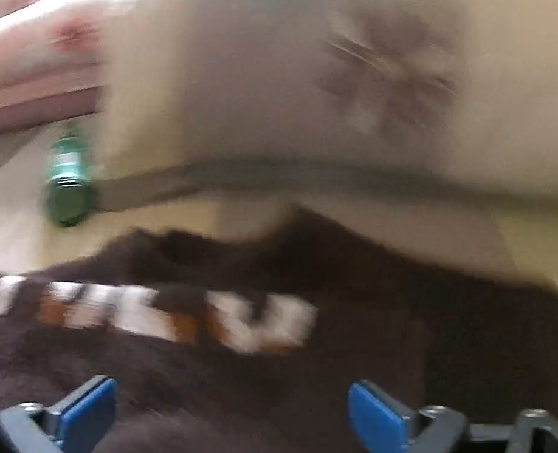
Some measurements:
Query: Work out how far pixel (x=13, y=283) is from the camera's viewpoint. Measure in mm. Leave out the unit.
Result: 318
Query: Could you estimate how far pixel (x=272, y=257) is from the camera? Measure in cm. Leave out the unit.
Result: 30.5
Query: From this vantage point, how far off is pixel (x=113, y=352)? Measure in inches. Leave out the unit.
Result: 10.4
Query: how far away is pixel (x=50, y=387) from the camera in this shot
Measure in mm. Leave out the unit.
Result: 243
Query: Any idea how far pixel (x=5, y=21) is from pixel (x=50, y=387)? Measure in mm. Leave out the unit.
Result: 679
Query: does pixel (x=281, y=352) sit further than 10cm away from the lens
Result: Yes.
